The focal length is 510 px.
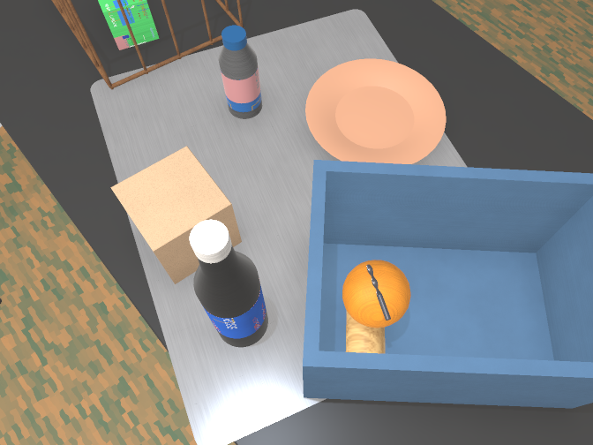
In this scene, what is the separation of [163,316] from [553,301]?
458 millimetres

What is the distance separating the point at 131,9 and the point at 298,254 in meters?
0.439

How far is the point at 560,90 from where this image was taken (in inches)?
75.27

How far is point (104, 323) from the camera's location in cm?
152.6

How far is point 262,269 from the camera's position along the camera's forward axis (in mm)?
630

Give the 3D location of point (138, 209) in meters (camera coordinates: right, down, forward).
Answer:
(-0.170, -0.014, 0.557)

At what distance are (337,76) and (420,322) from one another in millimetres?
385

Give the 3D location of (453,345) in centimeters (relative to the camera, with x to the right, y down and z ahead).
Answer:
(18.2, 14.3, 57.8)

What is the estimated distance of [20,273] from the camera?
1604 mm

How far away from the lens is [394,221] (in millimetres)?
576

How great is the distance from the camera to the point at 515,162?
697 mm

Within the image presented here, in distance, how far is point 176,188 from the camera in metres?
0.569

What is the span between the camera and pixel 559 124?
726 millimetres

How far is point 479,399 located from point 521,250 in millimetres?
206

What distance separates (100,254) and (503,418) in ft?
1.679

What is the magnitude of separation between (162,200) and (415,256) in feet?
1.017

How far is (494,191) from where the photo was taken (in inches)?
19.87

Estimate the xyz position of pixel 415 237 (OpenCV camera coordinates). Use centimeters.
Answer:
(14.5, 1.8, 60.9)
